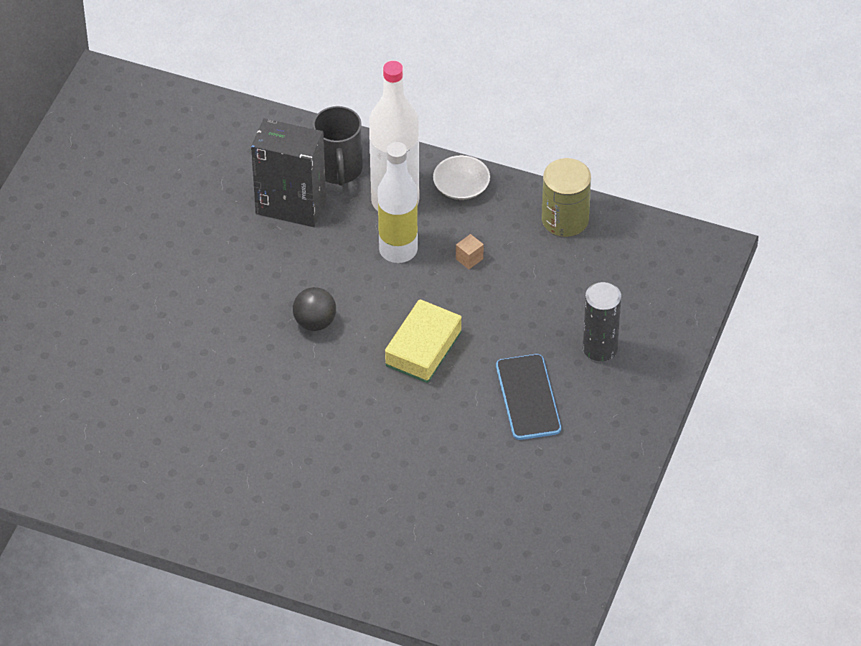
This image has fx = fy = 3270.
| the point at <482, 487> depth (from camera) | 4.8 meters |
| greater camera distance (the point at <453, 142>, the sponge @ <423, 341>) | the point at <453, 142> |
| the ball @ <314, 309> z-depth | 5.0 meters |
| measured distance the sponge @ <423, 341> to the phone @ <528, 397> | 0.2 meters |
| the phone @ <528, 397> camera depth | 4.9 meters |
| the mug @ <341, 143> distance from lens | 5.1 meters |
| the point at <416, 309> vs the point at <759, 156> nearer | the point at <416, 309> |
